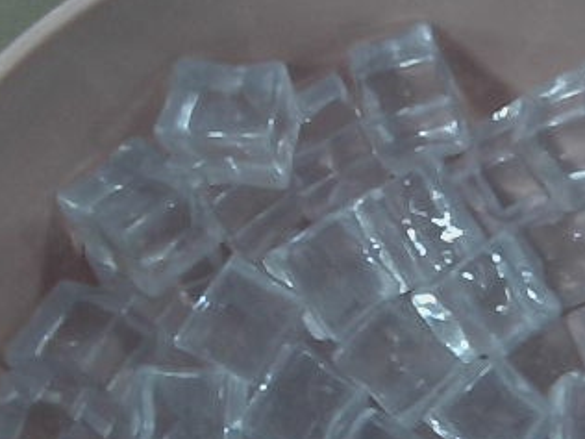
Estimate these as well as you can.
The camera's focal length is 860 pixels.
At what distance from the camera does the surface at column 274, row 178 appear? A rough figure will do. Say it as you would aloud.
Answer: seven inches
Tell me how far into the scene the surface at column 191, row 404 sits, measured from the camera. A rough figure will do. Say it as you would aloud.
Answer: seven inches
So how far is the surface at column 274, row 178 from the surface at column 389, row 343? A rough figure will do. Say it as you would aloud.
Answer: two inches
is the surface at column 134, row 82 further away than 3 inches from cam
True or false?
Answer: true
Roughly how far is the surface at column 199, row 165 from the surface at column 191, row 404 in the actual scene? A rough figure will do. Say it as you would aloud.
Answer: two inches
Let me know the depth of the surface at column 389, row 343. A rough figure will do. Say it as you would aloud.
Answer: seven inches
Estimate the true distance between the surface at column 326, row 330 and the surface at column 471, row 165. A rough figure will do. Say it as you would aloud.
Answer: two inches
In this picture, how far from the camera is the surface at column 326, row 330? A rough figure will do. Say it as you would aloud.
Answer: seven inches
